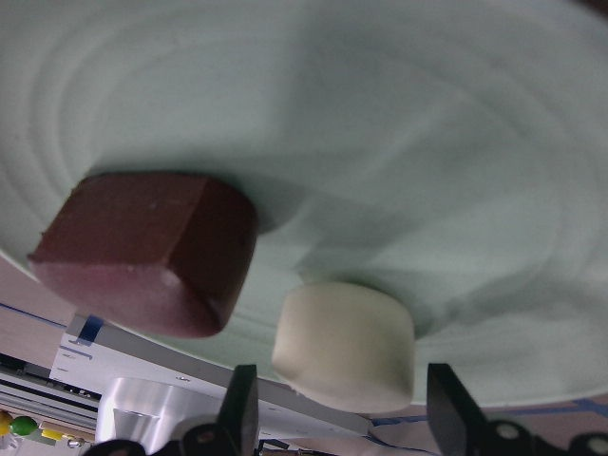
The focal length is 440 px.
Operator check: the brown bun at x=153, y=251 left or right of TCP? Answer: left
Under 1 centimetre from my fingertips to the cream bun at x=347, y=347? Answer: no
